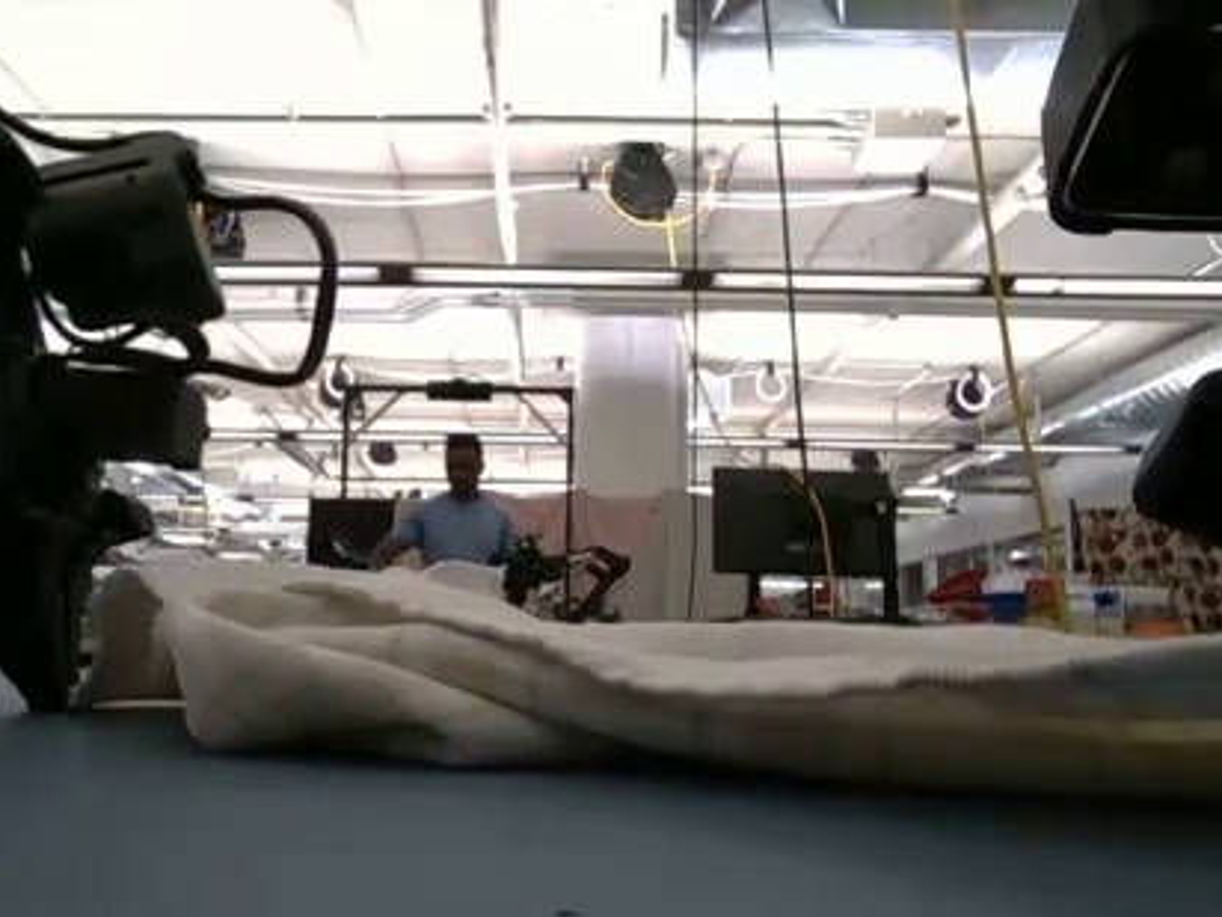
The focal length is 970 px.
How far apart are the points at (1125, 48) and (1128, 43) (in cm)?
0.1
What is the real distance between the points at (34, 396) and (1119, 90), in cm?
35.8
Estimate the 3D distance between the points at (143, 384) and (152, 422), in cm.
1.6
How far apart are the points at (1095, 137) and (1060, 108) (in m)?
0.02
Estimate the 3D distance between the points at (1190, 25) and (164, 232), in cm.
34.6
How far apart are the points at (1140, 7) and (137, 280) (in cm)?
35.1
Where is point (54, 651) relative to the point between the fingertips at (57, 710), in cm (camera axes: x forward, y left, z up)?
-0.7, -0.2, 2.5
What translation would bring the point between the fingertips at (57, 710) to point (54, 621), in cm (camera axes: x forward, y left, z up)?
-0.4, -0.1, 3.6
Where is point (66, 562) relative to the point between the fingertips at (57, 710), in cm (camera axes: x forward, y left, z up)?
1.5, 0.3, 5.9
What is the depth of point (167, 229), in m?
0.39
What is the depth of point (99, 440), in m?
0.38
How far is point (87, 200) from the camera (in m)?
0.39
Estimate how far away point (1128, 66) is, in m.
0.18
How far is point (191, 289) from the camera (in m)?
0.41
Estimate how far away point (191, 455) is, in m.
0.40
